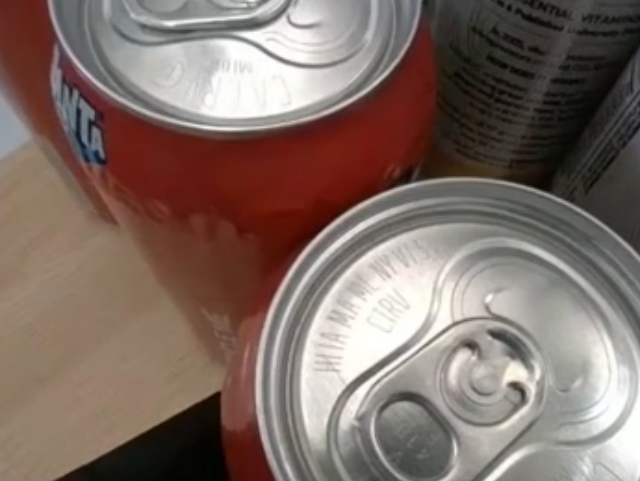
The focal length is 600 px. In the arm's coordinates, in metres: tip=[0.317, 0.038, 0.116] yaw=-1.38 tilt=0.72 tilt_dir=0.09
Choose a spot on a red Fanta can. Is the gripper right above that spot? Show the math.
Red Fanta can: at (479, 409)
Spot straight below the gripper: (419, 417)
Offset right in the picture ≈ 0.000 m
Offset up in the picture ≈ -0.006 m
Picture right, in the arm's axes = (cos(yaw), sin(yaw)) = (cos(-1.38), sin(-1.38)) = (0.190, -0.982)
Picture up, in the arm's axes = (-sin(yaw), cos(yaw)) = (0.982, 0.190)
Move = offset right × picture right + offset up × picture up = 0.000 × (0.190, -0.982) + (-0.006) × (0.982, 0.190) = (-0.006, -0.001) m
Target = tip + move = (0.317, 0.038) + (-0.006, -0.001) = (0.311, 0.037) m
Distance to move = √((-0.006)² + (-0.001)²) = 0.006 m
Lined up (within 0.02 m)? 0.006 < 0.02, so yes
